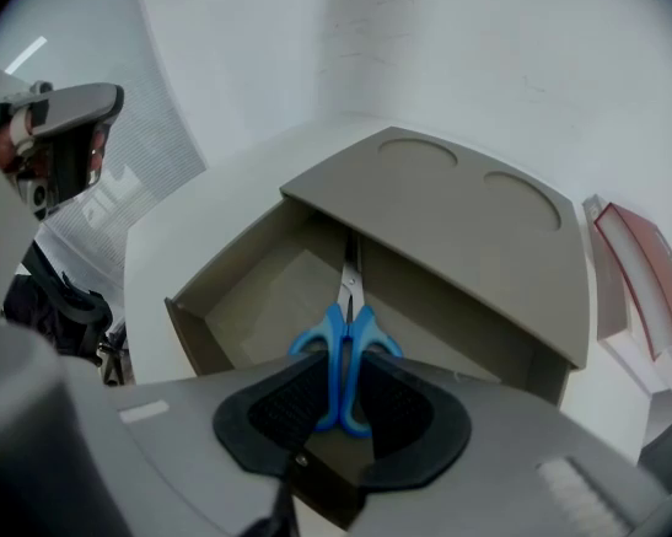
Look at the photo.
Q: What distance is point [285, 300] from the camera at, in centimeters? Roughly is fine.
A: Roughly 14 centimeters
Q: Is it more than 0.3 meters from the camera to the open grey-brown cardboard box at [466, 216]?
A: No
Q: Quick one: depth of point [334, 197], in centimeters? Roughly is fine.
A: Roughly 13 centimeters
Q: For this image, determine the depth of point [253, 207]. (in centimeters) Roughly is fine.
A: Roughly 23 centimeters
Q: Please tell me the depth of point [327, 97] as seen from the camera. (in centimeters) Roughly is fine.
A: Roughly 42 centimeters
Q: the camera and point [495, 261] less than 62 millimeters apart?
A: No
